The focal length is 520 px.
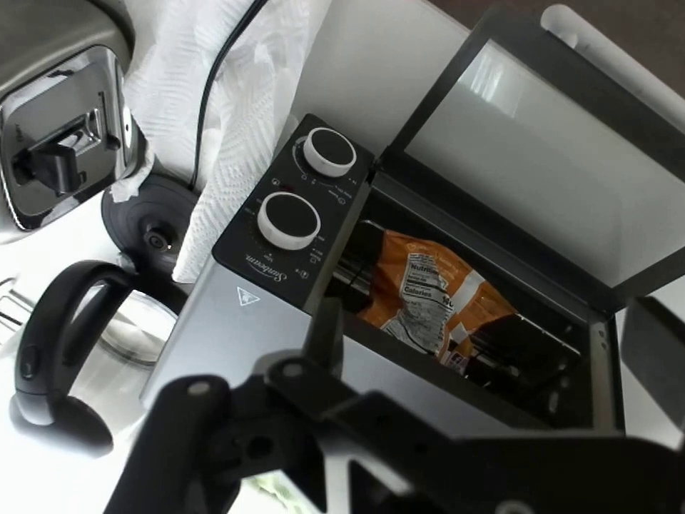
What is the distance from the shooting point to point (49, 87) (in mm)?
412

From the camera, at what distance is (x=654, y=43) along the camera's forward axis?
107.6 cm

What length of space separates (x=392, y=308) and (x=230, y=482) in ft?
1.013

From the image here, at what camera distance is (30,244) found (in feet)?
2.256

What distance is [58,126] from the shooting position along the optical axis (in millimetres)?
439

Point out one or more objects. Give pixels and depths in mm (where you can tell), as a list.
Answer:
- black cord [200,125]
- orange bag [424,285]: 415 mm

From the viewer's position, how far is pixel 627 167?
387 millimetres

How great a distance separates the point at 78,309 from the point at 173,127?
0.244m

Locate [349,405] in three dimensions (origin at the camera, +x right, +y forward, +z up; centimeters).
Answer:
(0.1, 9.6, -2.7)

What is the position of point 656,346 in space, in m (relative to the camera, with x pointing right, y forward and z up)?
(0.085, 0.135, -0.024)

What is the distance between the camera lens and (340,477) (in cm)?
9.7

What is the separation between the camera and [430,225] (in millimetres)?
469

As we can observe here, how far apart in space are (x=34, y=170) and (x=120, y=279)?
0.215 meters

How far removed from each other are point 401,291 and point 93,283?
0.358 metres

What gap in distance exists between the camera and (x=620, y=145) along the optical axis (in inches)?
14.81

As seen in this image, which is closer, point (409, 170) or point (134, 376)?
point (409, 170)

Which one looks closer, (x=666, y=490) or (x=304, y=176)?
(x=666, y=490)

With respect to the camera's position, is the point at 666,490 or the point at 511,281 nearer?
the point at 666,490
